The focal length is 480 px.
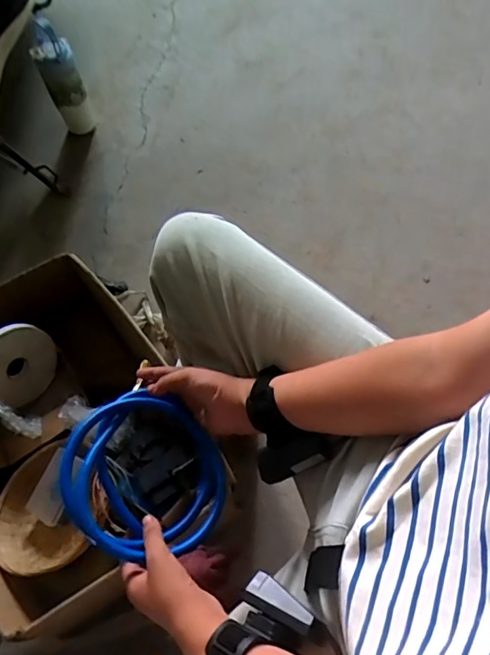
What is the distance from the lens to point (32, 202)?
48.61 inches

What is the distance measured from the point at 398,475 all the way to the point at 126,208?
1039 mm

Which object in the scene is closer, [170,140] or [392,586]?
[392,586]

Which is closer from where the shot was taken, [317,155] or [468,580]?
[468,580]

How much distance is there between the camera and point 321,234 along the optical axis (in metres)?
1.14

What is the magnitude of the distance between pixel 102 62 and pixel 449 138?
3.197 feet

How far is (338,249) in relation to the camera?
113.0 cm

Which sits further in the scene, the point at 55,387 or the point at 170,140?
the point at 170,140

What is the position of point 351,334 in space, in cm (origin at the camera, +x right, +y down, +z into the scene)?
(10.8, 0.7, 49.2)

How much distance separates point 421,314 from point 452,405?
2.468 feet

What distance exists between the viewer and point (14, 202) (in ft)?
4.01

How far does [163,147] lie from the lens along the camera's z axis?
130.1 cm

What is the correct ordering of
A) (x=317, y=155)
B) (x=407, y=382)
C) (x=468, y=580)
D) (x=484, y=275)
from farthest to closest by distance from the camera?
1. (x=317, y=155)
2. (x=484, y=275)
3. (x=407, y=382)
4. (x=468, y=580)

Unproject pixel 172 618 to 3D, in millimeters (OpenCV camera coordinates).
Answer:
(-63, 250, 415)

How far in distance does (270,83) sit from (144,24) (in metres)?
0.46

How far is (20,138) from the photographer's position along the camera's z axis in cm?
124.9

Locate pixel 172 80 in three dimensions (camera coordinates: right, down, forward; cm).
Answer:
(-20.9, -71.6, 141.4)

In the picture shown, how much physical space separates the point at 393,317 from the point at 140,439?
1.965ft

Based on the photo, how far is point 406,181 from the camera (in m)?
1.23

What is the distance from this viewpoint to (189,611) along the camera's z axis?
1.351 ft

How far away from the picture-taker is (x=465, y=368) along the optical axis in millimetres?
330

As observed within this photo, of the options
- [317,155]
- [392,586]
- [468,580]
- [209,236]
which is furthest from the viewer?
[317,155]

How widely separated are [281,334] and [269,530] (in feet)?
1.62
